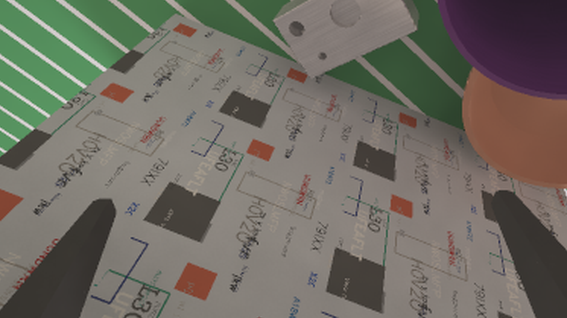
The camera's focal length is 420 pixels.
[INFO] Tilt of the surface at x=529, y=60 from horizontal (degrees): 89
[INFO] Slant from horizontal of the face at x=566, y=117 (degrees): 0
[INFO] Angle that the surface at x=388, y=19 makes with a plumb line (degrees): 90
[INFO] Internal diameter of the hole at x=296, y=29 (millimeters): 8
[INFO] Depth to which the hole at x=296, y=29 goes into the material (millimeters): 8
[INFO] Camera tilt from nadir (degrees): 44
